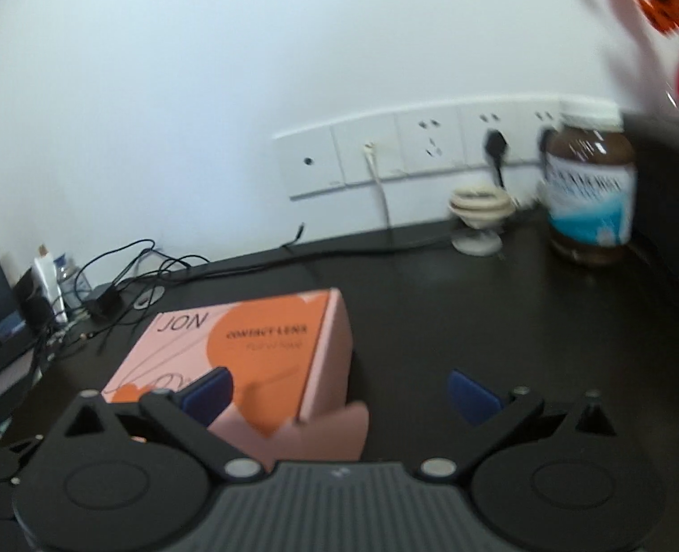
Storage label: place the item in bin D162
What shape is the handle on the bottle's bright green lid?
The lid is white, with no handle.
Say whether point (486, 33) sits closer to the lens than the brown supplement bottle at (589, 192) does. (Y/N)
N
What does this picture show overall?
A robot gripper faces a dark tabletop holding a pink and orange contact lens box, a brown bottle and some cables, with a row of white sockets on the wall behind.
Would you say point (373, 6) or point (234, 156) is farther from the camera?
Point (234, 156)
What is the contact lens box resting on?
The box is resting on a dark tabletop.
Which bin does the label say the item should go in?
The item should go in bin D162.
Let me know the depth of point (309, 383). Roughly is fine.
17 centimetres
